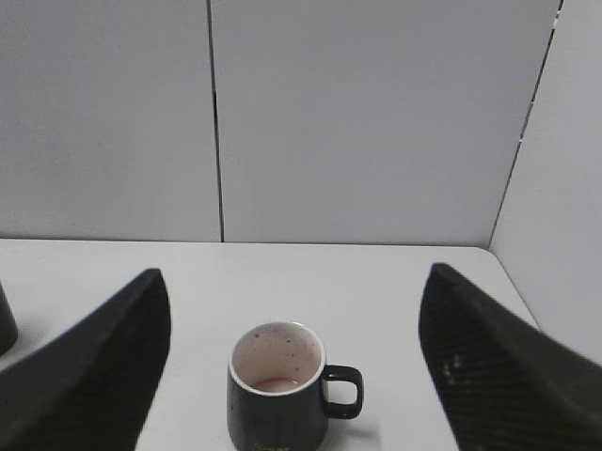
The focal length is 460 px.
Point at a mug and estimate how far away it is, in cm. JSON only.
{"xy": [278, 408], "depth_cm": 34.6}
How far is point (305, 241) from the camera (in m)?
0.664
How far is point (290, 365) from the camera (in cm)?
42.9
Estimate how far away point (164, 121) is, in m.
0.573
